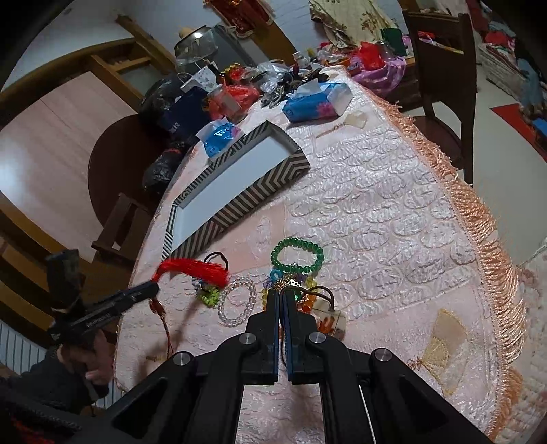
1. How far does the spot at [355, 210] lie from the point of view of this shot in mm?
229
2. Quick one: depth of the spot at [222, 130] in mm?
570
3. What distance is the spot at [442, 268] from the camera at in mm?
142
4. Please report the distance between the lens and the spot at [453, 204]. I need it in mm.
156
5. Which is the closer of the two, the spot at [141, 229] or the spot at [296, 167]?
spot at [296, 167]
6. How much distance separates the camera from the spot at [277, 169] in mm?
302
